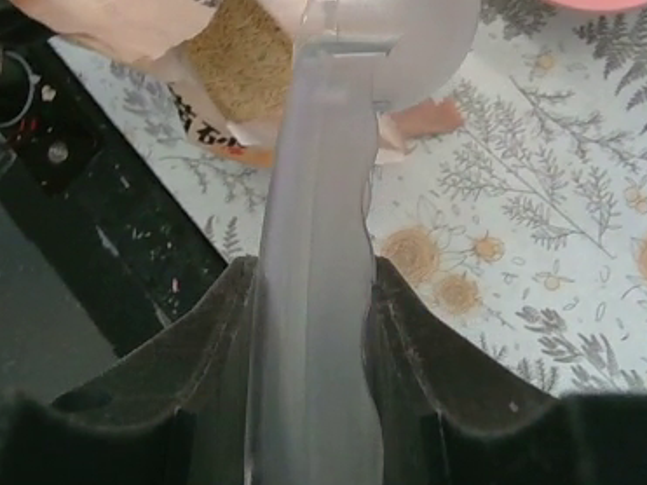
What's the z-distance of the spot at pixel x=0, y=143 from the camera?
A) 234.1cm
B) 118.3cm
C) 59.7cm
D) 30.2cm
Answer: C
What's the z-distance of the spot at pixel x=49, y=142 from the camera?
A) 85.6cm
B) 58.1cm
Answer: B
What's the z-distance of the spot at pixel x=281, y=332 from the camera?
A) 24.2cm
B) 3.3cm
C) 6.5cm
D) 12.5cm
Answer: D
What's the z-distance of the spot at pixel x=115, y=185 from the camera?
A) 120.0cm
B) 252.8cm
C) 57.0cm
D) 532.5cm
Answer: C
